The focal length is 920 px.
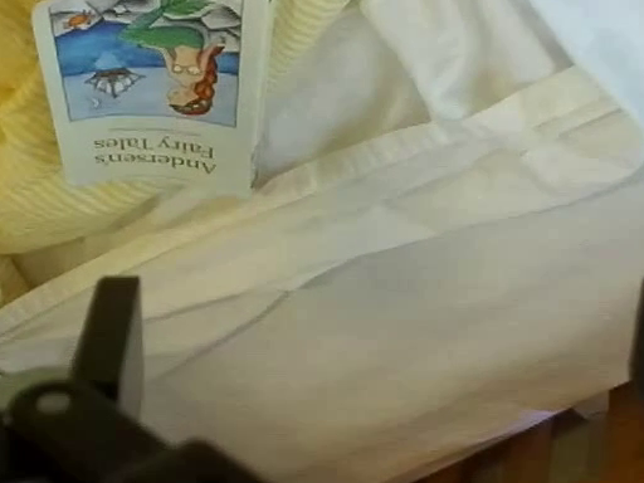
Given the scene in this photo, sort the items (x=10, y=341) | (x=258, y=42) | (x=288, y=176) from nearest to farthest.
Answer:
1. (x=258, y=42)
2. (x=288, y=176)
3. (x=10, y=341)

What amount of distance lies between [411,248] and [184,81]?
0.191m

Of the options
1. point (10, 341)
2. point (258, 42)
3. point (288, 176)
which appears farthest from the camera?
point (10, 341)

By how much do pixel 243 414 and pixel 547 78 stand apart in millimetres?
440

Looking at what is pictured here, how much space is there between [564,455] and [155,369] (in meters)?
0.335

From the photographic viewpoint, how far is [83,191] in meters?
0.642

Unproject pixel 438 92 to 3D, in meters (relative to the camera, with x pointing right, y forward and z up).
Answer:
(0.063, 0.515, 0.083)

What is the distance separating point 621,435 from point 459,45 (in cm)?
31.6

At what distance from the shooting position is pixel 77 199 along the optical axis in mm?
643

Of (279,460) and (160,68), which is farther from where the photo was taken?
(279,460)

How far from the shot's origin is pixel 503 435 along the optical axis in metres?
0.739

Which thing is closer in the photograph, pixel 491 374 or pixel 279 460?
pixel 491 374

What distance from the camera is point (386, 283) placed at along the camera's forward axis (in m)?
0.650

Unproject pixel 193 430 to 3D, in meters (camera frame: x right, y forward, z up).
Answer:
(-0.121, 0.856, -0.175)

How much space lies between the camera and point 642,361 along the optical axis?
17.1cm

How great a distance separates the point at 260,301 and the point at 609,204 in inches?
10.21

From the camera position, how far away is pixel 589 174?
52.4 cm

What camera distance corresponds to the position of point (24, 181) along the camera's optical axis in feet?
2.100

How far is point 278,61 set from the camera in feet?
1.752

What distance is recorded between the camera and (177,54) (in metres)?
0.515

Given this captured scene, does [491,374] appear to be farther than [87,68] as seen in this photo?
Yes

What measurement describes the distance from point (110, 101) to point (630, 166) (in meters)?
0.296

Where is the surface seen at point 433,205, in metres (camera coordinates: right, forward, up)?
(0.067, 0.579, 0.023)
